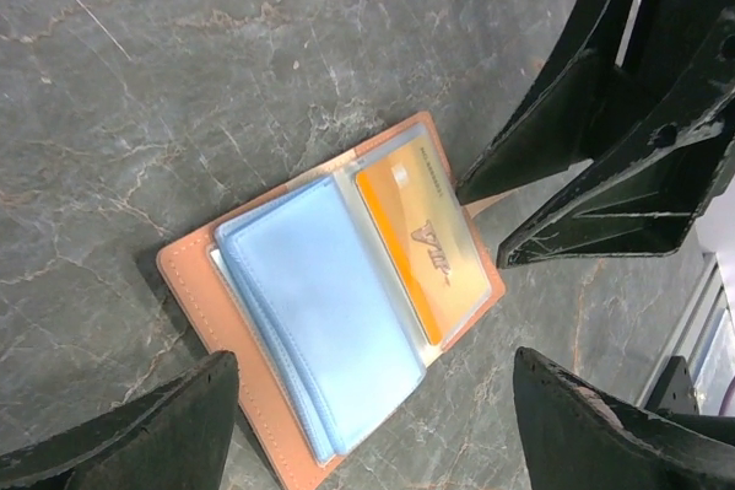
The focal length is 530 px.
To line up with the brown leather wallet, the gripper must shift left.
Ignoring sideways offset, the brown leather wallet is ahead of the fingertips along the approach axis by 0.031 meters.
